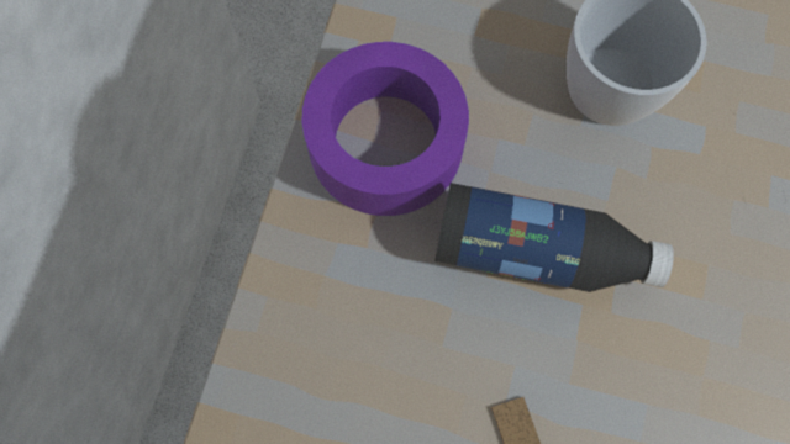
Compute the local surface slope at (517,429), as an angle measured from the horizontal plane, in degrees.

0

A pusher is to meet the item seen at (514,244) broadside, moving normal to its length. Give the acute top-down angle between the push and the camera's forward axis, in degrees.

12

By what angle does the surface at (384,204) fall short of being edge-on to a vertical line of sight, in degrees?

0

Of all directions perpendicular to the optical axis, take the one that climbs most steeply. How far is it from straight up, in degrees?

73

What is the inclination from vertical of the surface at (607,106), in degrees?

7

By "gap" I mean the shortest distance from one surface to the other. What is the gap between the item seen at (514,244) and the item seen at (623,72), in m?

0.073

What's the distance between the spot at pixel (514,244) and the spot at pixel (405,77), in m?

0.148

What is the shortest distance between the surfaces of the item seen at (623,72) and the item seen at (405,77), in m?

0.078

